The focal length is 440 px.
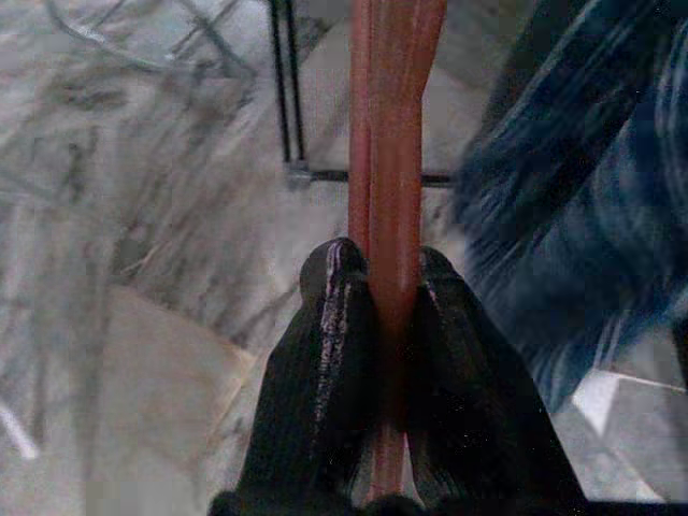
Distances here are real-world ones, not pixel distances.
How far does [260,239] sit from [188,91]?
0.462 meters

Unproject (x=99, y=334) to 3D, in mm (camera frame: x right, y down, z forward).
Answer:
(-454, 148, 787)

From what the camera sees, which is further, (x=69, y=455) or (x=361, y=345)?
(x=69, y=455)

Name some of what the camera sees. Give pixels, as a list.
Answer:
- red hanger (393, 129)

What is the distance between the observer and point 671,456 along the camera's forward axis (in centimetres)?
65.3

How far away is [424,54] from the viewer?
64 millimetres

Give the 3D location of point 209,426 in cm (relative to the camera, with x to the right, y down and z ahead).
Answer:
(-22.6, 28.1, 70.4)

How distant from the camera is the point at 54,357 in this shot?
0.772 m

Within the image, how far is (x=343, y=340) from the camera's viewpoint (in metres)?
0.063

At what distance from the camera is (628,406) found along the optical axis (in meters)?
0.686

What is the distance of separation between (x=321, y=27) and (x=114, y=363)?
924 mm

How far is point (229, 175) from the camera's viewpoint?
92.2 cm

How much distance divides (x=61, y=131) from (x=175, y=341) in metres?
0.612

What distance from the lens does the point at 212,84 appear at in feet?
3.440

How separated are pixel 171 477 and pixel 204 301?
11.45 inches

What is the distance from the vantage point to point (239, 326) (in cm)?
77.5

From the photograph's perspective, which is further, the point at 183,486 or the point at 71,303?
the point at 71,303

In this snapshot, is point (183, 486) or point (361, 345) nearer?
point (361, 345)
